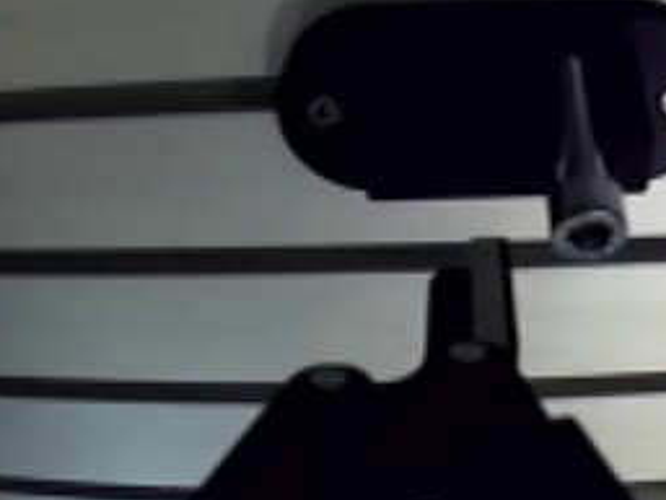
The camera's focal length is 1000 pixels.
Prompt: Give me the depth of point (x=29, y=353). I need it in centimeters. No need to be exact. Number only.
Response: 30

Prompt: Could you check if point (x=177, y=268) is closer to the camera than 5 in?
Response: no

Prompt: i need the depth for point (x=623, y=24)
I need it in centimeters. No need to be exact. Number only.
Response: 21

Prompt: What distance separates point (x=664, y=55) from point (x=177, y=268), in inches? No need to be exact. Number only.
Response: 6

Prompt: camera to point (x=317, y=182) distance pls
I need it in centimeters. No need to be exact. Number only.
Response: 25

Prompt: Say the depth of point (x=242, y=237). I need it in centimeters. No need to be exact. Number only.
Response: 26

